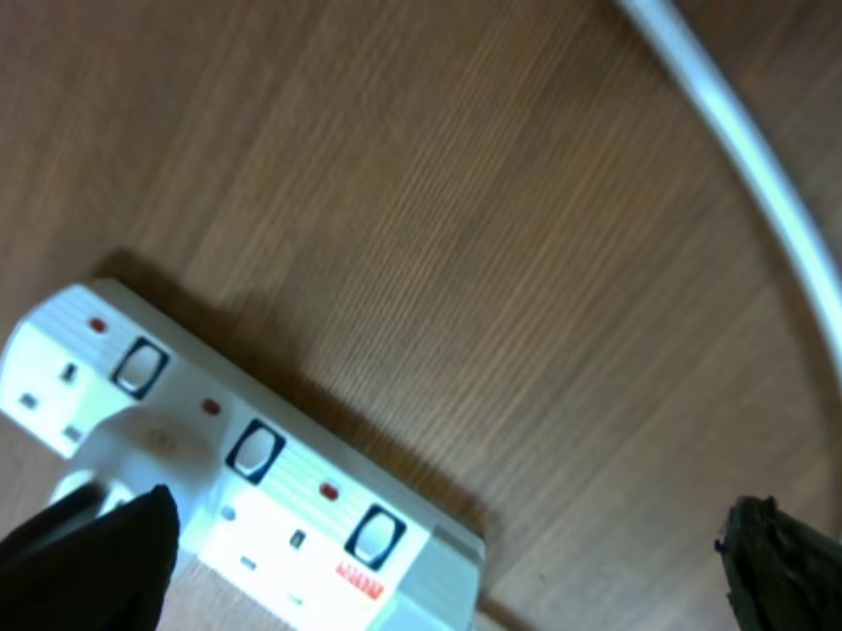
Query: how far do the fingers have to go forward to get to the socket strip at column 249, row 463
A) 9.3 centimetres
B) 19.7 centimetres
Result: A
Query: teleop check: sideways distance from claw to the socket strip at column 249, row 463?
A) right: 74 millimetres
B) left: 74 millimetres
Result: B
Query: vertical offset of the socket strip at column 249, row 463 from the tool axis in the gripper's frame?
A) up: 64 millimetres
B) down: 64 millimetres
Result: B
